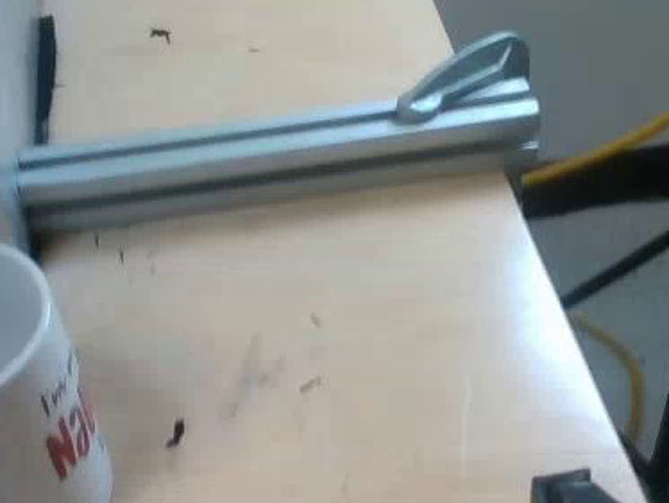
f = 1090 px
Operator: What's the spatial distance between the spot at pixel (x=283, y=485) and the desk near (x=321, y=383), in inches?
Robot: about 2.0 inches
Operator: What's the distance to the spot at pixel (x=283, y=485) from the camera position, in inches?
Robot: about 15.6 inches
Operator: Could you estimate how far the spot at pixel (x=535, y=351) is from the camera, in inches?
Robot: about 17.3 inches
